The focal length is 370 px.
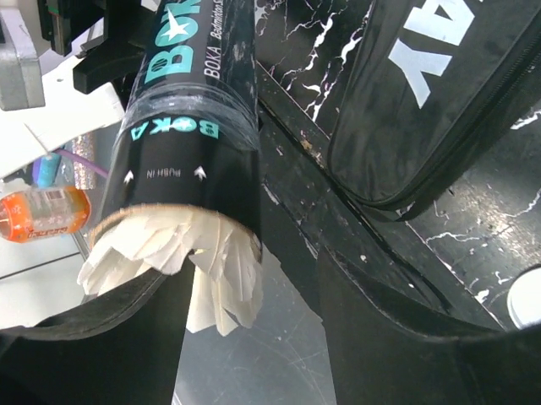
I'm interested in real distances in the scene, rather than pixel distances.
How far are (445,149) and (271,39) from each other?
0.223 meters

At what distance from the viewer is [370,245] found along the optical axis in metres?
0.371

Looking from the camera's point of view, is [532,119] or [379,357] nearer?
[379,357]

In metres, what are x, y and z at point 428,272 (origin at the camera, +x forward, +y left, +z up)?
(0.338, -0.145, -0.065)

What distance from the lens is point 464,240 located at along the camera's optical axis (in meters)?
0.312

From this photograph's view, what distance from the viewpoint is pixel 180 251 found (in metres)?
0.116

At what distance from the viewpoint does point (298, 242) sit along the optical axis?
422 millimetres

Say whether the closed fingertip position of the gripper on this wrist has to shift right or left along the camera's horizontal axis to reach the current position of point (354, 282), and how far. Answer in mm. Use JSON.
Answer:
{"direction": "right", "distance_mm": 29}

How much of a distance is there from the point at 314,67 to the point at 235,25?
0.643ft

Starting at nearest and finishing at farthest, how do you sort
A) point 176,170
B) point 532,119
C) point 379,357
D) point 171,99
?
point 379,357, point 176,170, point 171,99, point 532,119

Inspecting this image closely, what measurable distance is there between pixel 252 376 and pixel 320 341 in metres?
0.147

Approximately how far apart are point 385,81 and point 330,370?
1.048ft

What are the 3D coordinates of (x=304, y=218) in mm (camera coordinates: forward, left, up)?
(414, -38, -19)

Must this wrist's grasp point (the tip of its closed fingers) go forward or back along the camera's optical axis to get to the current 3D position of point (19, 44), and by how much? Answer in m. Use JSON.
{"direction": "forward", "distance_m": 0.030}

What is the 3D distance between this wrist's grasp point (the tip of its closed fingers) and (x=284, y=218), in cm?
28.2

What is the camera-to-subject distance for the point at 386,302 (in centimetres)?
8.7

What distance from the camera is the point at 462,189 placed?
307 millimetres

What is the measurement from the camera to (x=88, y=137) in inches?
26.89

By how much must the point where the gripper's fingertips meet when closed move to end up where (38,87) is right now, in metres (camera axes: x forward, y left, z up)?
(0.048, 0.122, 0.085)

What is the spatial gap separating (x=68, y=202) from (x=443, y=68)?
0.689 meters

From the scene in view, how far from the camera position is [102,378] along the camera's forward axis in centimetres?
6.2

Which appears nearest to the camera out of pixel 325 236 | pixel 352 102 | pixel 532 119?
pixel 532 119

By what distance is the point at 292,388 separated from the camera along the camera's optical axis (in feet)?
1.523

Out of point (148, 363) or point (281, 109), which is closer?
point (148, 363)

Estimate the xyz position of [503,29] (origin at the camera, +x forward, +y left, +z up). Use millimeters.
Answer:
(269, -169, 126)

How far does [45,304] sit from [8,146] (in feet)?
7.205

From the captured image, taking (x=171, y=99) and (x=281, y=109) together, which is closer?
(x=171, y=99)
